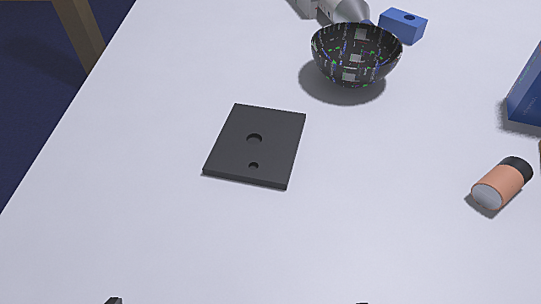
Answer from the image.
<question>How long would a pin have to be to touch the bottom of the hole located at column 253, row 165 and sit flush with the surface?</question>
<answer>0.6 cm</answer>
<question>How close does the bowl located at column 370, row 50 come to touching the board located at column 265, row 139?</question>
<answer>6.9 cm</answer>
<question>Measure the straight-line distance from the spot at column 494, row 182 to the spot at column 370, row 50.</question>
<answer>28.0 cm</answer>
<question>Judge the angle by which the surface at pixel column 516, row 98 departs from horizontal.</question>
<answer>90°</answer>
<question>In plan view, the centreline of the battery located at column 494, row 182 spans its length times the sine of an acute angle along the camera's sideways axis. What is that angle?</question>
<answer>54°</answer>
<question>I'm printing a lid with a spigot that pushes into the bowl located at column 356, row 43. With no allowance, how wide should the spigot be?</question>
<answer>12.4 cm</answer>
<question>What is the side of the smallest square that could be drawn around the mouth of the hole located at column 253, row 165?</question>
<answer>1.2 cm</answer>
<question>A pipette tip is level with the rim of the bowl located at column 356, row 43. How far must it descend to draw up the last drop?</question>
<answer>5.0 cm</answer>
